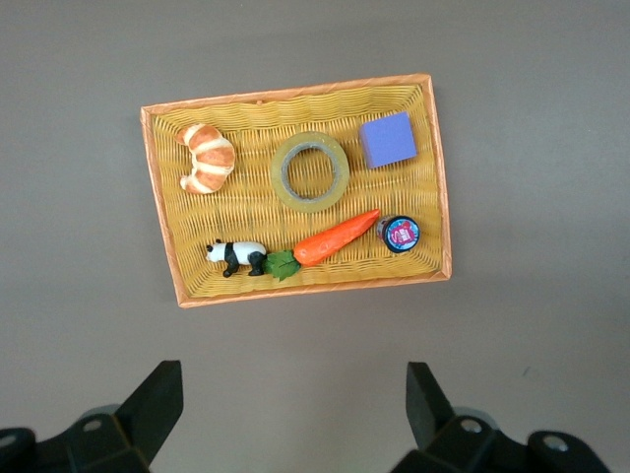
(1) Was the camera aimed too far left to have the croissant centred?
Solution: no
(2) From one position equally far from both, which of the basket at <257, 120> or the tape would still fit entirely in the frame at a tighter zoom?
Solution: the tape
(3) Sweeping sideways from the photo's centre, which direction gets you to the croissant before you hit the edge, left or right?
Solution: left
